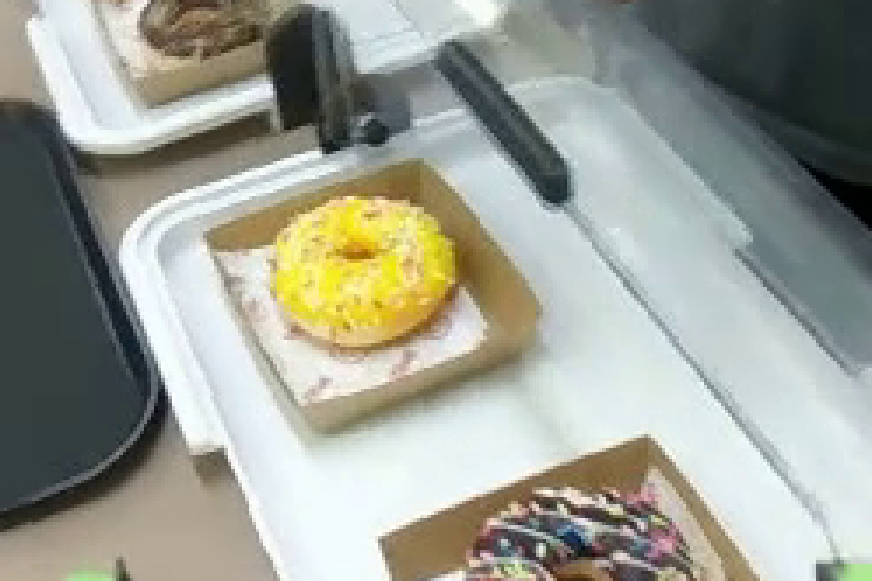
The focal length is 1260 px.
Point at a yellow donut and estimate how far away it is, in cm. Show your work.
Location: (365, 267)
Edges: (285, 309), (442, 231)
Size in the image = √((442 − 285)² + (309 − 231)²) = 175 px
Actual size ≈ 8.7 cm
Distance from the camera = focal length × actual size / size in the image = 1260 × 8.7 / 175 = 62.6 cm
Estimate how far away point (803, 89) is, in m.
0.743
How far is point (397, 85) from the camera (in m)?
0.697
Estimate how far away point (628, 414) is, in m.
0.577
